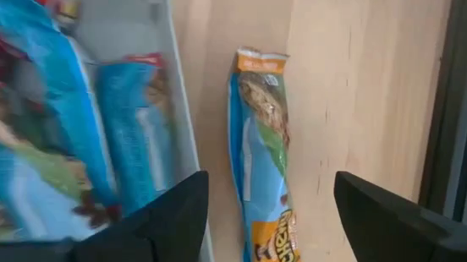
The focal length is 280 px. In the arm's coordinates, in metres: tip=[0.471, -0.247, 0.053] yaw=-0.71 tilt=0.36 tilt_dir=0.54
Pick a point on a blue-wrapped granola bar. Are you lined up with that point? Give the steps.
Blue-wrapped granola bar: at (263, 164)
Where the gripper would land: (256, 178)
Offset right in the picture ≈ 0.003 m
Offset up in the picture ≈ 0.007 m
Picture right, in the arm's axes = (cos(yaw), sin(yaw)) = (cos(-0.71), sin(-0.71)) = (0.758, -0.652)
Picture up, in the arm's axes = (-sin(yaw), cos(yaw)) = (0.652, 0.758)
Move = offset right × picture right + offset up × picture up = 0.003 × (0.758, -0.652) + 0.007 × (0.652, 0.758) = (0.007, 0.003) m
New position = tip + move = (0.471, -0.247) + (0.007, 0.003) = (0.478, -0.244) m
Length of the move = √(0.007² + 0.003²) = 0.008 m
Lined up (within 0.02 m)? 0.008 < 0.02, so yes
